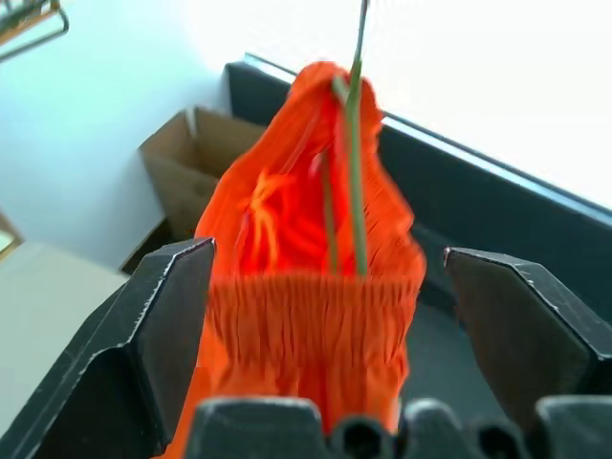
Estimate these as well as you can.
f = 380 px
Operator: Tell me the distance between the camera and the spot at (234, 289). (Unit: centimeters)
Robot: 12.5 centimeters.
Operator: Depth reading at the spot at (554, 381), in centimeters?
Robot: 6.5 centimeters.
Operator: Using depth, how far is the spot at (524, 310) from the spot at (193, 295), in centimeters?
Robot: 6.8 centimeters.
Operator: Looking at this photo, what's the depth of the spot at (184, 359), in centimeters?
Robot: 7.7 centimeters.
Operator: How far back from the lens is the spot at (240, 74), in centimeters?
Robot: 107.9 centimeters.
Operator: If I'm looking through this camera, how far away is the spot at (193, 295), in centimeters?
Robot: 8.5 centimeters.
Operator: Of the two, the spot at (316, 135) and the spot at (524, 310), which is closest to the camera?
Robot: The spot at (524, 310).
